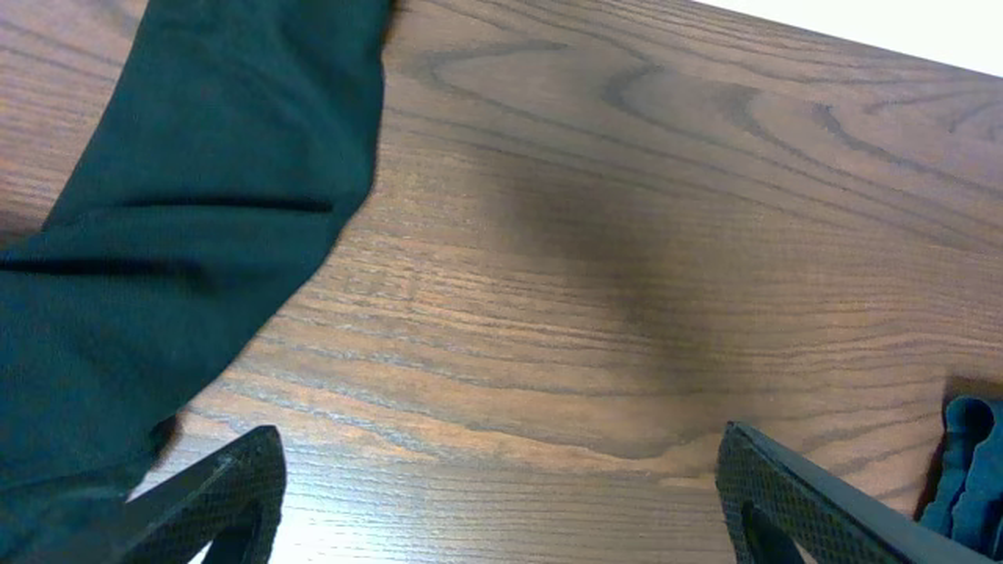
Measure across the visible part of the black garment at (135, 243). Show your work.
True span ≈ 13.3 cm
Opposite edges: (60, 198), (264, 321)
Span in pixels = sqrt((264 - 60)^2 + (321 - 198)^2) = 238 px
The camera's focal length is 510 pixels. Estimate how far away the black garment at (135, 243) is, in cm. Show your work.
Depth = focal length * true span / span in pixels = 510 * 13.3 / 238 = 28.5 cm
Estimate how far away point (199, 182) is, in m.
0.299
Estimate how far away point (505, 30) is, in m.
0.356
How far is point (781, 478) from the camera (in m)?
0.074
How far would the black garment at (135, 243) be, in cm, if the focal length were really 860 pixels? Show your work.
Depth = focal length * true span / span in pixels = 860 * 13.3 / 238 = 48.1 cm
